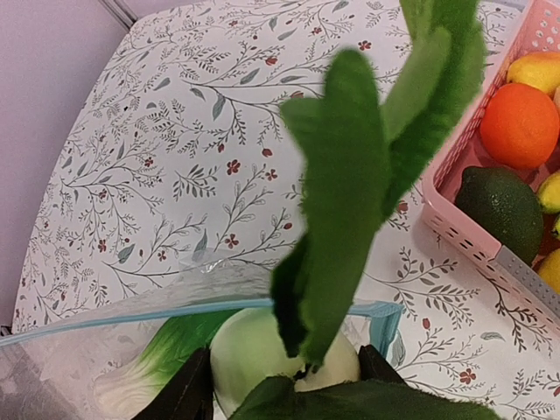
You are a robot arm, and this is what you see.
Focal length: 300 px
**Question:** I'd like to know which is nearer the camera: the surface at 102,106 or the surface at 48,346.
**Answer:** the surface at 48,346

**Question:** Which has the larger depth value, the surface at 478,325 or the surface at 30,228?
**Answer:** the surface at 30,228

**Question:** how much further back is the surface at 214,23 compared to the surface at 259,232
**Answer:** 132 mm

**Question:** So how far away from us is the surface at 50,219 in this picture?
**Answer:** 402 mm

